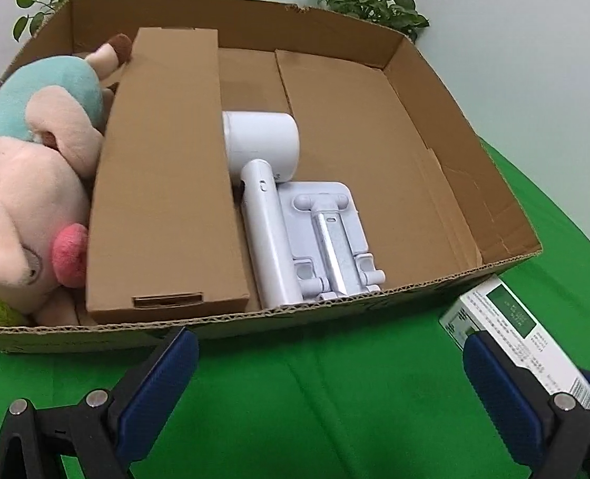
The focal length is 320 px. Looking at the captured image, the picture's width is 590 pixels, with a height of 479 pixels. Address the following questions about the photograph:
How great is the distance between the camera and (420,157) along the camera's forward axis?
1.132 ft

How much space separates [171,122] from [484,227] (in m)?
0.302

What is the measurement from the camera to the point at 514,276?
302 mm

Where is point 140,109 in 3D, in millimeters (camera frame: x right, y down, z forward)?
(-102, -83, 181)

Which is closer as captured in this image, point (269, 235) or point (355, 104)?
point (269, 235)

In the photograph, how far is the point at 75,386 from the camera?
0.515 feet

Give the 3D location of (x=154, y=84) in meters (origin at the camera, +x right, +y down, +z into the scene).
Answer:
(-0.104, -0.109, 0.196)

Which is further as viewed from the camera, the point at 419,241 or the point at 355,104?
the point at 355,104

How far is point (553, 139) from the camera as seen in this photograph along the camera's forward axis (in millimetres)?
528

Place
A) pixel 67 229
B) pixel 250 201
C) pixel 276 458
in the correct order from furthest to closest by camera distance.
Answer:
pixel 250 201 > pixel 276 458 > pixel 67 229

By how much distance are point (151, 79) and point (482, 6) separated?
37.92 inches

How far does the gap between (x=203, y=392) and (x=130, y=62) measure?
24.3 cm

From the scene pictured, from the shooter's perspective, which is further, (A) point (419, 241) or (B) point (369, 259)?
(A) point (419, 241)

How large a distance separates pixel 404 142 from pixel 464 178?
0.271 feet

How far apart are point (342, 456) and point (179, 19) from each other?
44.2 centimetres

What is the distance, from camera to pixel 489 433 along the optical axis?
0.618 feet

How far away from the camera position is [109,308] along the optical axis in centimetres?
12.3

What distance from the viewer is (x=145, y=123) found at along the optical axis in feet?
0.580

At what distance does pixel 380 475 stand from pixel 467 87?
3.164 feet

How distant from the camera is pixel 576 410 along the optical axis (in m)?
0.047

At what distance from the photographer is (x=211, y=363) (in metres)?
0.192

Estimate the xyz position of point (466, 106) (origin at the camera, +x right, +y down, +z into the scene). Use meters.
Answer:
(0.495, -0.390, 0.785)

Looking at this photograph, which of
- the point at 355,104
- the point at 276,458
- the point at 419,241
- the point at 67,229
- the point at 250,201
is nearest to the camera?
the point at 67,229
